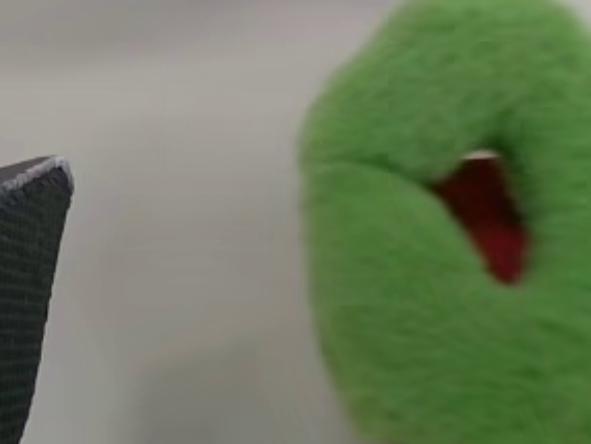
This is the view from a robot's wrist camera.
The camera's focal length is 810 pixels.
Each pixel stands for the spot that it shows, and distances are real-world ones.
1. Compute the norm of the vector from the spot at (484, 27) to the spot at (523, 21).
0.7 centimetres.
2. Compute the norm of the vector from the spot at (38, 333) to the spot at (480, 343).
6.4 centimetres.
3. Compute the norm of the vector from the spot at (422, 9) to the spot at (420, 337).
5.5 centimetres.
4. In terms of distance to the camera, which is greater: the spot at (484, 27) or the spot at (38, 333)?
The spot at (484, 27).
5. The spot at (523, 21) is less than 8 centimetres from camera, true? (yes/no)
No.
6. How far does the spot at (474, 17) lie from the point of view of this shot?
13.3 centimetres.
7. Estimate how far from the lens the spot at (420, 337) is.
12.2 centimetres.
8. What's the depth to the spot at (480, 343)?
12.1 centimetres.
